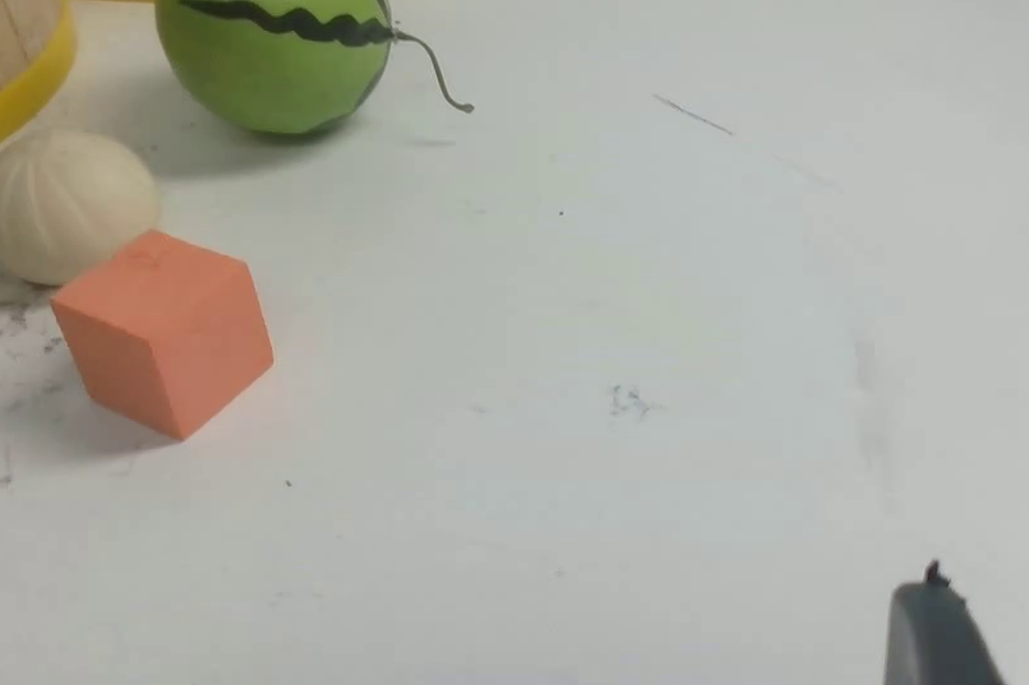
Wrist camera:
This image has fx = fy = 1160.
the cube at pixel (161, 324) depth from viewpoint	281mm
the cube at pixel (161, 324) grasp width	53mm
